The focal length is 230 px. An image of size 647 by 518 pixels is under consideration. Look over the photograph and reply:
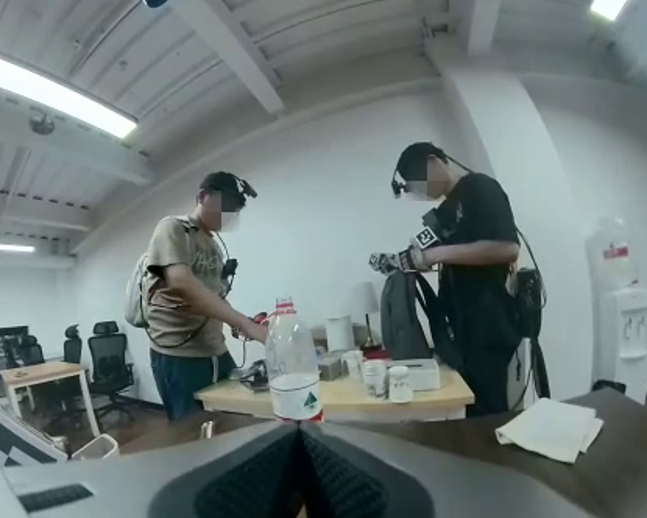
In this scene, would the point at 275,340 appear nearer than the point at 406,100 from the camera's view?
Yes

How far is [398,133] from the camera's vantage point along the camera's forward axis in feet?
5.29

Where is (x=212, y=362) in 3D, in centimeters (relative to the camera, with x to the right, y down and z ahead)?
(-50.5, 46.4, 93.2)

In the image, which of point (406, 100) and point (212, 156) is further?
point (212, 156)

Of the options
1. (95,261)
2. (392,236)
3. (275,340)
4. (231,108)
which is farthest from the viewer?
(95,261)

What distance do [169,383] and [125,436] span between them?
1.62 meters

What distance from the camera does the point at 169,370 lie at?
2.606 feet

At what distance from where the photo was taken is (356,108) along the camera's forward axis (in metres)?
1.71

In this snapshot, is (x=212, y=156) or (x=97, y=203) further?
(x=97, y=203)

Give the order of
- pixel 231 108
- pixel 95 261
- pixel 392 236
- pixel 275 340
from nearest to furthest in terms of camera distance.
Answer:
pixel 275 340 < pixel 392 236 < pixel 231 108 < pixel 95 261

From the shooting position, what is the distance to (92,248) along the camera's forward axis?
8.187 feet

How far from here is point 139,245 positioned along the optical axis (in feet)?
7.13

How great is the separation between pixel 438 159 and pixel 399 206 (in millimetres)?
643

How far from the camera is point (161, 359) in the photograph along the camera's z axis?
0.80 meters

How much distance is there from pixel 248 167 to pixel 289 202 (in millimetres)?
512

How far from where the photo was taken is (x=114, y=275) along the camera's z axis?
89.53 inches

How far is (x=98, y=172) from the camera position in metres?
1.99

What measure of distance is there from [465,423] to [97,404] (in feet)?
11.71

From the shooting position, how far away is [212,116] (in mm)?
1928

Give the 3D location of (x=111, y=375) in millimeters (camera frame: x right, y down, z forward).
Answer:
(-2382, 1224, 1829)

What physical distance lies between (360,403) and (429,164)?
92.8cm

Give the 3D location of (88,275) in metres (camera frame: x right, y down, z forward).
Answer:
(-3.401, 0.100, 2.491)

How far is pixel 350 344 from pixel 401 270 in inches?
17.90
